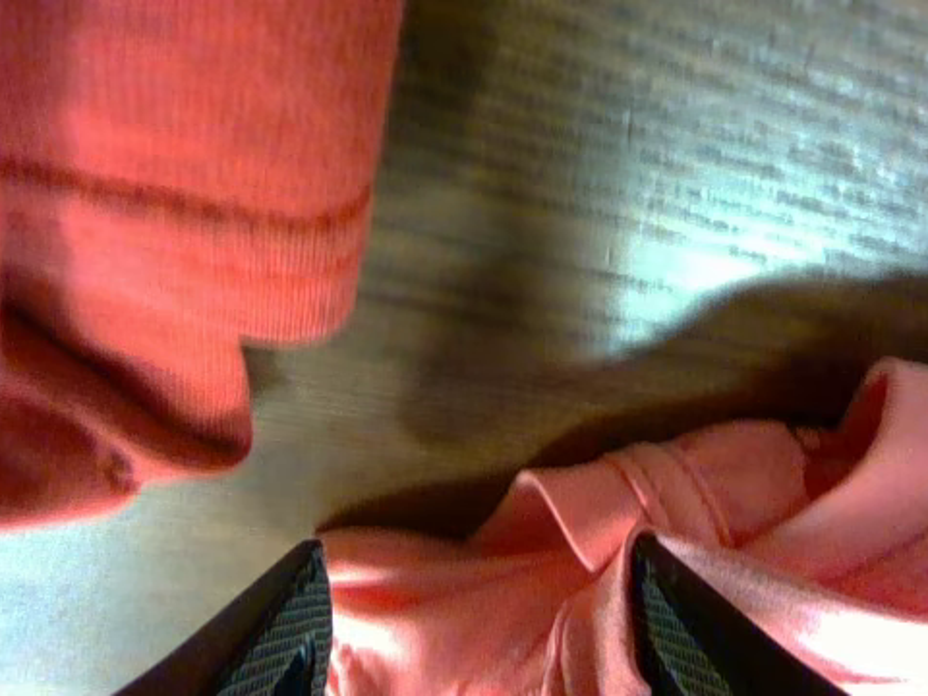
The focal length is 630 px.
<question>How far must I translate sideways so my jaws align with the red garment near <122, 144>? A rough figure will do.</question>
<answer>1 inch left</answer>
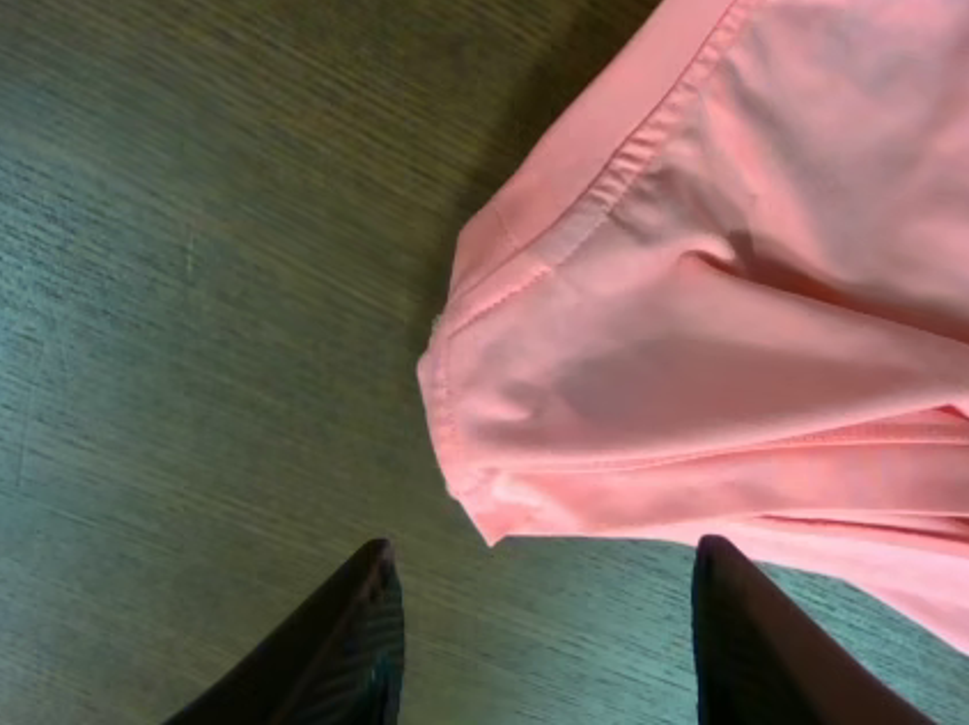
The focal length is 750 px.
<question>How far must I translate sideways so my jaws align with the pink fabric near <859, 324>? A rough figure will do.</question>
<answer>3 inches right</answer>
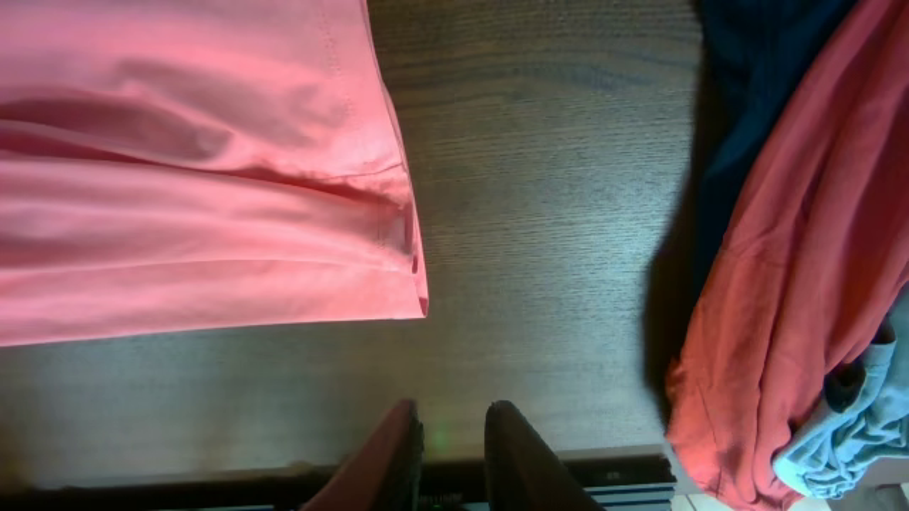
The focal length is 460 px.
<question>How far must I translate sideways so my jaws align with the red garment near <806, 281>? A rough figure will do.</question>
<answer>7 inches right</answer>
